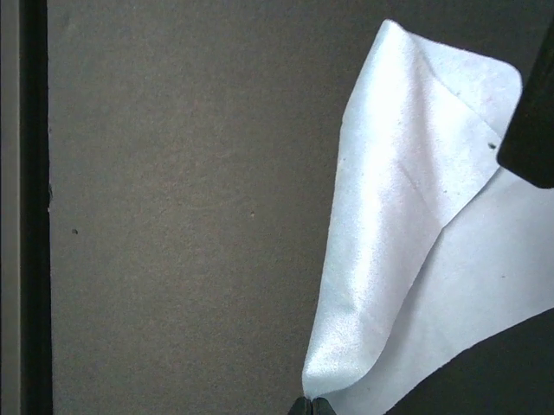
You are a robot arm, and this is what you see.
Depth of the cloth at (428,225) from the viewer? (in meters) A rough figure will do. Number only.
0.14
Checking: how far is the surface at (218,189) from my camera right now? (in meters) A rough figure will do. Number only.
0.15
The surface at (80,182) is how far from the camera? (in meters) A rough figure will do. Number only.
0.16
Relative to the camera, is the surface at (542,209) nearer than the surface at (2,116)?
yes
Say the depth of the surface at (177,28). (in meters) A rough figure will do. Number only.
0.16
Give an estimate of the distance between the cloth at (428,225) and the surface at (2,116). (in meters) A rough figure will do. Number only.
0.18
